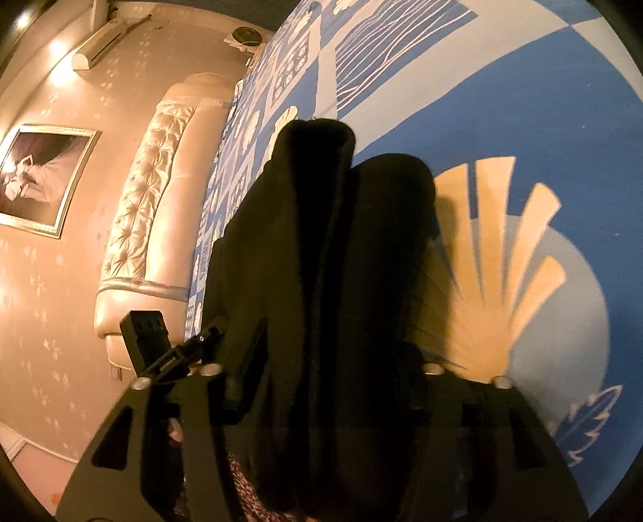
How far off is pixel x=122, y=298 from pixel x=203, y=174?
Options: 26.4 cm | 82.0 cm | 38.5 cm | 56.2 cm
82.0 cm
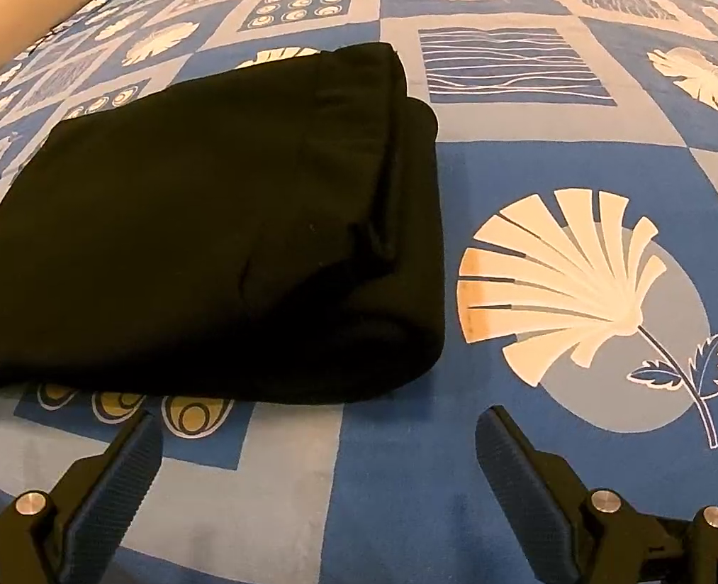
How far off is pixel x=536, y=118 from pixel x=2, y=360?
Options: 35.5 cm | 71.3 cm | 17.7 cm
35.5 cm
